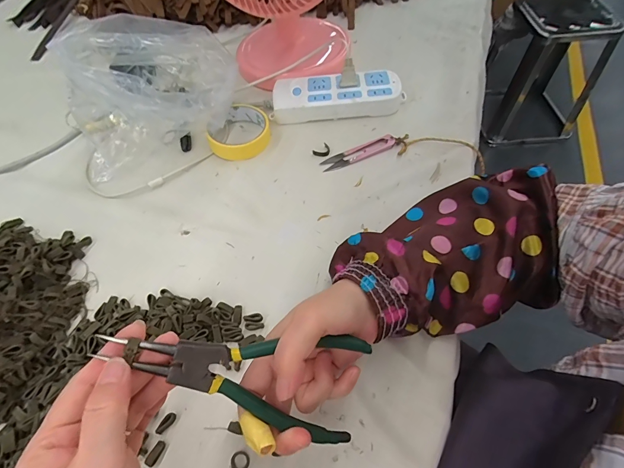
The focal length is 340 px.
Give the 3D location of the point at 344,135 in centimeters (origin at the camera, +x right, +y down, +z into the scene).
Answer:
(4.6, -13.8, 47.6)

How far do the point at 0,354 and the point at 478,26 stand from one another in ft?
2.673

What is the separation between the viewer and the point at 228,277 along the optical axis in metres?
0.366

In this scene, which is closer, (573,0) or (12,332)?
(12,332)

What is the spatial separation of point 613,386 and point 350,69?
1.425 feet

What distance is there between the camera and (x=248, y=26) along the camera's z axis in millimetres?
673

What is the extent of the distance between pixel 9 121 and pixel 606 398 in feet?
2.546

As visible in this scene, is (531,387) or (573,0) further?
(573,0)

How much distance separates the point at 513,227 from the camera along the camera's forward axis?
0.286 m

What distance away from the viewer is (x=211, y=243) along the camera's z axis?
1.277 ft

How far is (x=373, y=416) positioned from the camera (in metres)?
0.280

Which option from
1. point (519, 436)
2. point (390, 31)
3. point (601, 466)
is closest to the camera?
point (601, 466)

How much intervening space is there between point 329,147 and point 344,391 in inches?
12.44

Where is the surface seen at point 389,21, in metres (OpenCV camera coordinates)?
(0.142, -0.388, 0.622)

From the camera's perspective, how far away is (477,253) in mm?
295

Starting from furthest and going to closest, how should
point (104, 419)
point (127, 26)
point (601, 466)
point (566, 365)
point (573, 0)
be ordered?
point (573, 0), point (127, 26), point (566, 365), point (601, 466), point (104, 419)

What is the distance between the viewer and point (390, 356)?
0.309 meters

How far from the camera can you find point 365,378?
29.8 centimetres

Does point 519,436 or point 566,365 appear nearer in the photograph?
point 519,436

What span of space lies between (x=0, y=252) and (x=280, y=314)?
0.315 m

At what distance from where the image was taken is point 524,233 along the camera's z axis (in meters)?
0.298

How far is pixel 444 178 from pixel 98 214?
16.97 inches

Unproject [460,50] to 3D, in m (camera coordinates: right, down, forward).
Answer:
(0.241, -0.299, 0.554)
